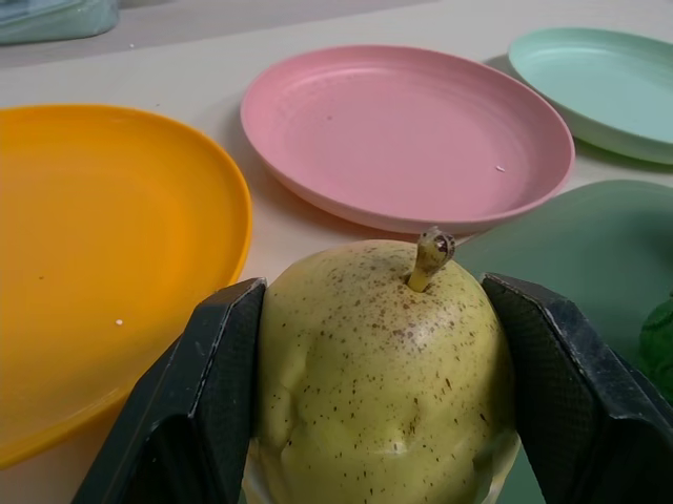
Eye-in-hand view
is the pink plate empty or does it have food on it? The pink plate is empty apart from a couple of tiny specks.
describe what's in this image A dark two-fingered gripper holds a speckled yellow-green, pear-like fruit with a short stem, with orange, pink and green plates around it on a light surface.
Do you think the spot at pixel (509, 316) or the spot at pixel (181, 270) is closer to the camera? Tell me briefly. The spot at pixel (509, 316) is the nearer one.
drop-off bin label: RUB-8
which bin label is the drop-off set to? The drop-off bin label is RUB-8.
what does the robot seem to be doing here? It looks like it's picking up or placing a piece of fruit among some plates.
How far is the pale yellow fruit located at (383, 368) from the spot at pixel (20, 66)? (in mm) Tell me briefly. Roughly 383mm in a straight line.
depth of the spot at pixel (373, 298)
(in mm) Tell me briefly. The spot at pixel (373, 298) sits about 78mm away.
